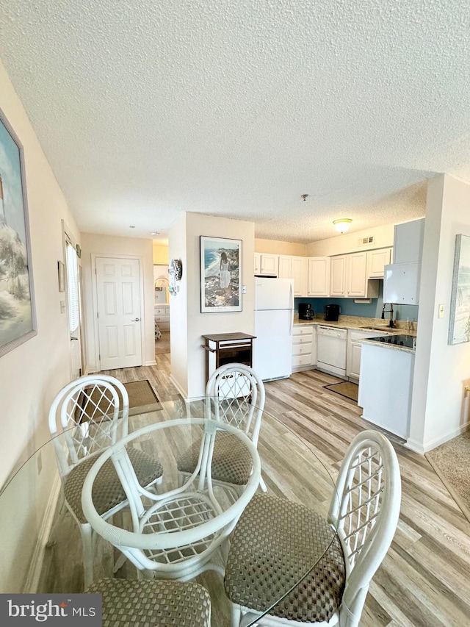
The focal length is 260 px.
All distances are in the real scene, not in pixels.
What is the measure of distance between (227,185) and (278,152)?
0.71 meters

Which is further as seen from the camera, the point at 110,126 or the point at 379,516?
the point at 110,126

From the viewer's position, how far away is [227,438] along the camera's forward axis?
1732mm

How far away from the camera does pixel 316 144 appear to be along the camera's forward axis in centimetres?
170

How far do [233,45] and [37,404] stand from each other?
203cm

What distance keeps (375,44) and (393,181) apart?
5.12 feet

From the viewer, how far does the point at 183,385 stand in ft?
11.8

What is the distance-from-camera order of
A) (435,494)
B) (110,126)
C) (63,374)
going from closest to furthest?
(110,126) < (435,494) < (63,374)

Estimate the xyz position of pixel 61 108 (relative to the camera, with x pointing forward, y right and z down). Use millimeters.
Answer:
(1373, -926, -1093)

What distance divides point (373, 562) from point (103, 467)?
1312 mm

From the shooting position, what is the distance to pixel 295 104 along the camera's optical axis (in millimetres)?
1317

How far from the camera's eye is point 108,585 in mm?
817

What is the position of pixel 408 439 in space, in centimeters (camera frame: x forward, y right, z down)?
(242, 164, 118)

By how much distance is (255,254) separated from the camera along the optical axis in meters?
4.14

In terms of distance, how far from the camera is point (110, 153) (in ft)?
5.97

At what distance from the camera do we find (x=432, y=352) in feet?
7.36

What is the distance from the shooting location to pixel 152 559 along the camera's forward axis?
3.59 ft

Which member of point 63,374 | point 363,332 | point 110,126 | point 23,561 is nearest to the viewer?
point 23,561

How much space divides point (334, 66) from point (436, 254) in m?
1.78

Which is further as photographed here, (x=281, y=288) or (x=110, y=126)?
(x=281, y=288)

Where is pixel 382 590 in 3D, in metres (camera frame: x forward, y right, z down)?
(1.25, 0.72, 1.34)

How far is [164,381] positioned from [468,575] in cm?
370

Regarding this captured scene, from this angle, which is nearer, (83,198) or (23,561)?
(23,561)
